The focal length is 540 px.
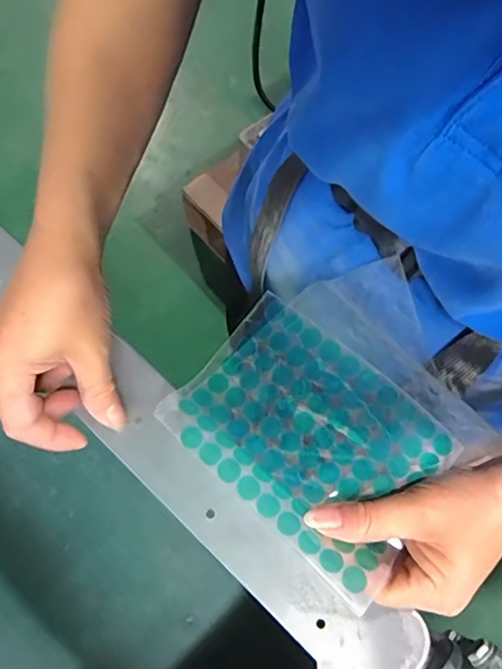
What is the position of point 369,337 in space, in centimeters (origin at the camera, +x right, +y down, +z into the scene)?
(6.8, 0.2, 30.6)

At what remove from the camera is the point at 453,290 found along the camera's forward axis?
0.974ft

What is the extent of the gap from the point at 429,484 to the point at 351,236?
0.18 metres

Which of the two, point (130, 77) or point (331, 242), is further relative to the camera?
point (331, 242)

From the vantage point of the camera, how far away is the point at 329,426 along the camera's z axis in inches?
11.05

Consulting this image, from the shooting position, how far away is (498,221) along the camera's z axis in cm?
21.9

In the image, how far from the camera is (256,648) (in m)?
0.36

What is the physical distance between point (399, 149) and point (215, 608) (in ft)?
1.09

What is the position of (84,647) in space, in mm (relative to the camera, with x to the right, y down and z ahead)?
(-120, 226, 376)

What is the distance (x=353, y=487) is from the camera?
0.889ft

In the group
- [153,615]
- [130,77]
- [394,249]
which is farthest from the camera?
[153,615]

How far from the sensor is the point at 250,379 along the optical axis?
0.30m

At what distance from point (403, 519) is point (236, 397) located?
106mm

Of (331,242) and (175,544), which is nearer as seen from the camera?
(331,242)

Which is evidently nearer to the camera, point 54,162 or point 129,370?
point 54,162

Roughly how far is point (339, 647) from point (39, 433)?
192 millimetres

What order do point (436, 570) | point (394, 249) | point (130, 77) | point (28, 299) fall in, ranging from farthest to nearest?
point (394, 249)
point (130, 77)
point (28, 299)
point (436, 570)

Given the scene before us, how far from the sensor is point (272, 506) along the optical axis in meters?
0.26

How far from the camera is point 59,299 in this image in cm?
26.3

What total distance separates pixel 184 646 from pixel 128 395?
19.7 cm

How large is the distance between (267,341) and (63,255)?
11.6 cm

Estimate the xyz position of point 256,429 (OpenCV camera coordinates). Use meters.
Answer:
(0.003, 0.052, 0.287)

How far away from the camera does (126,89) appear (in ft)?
0.96
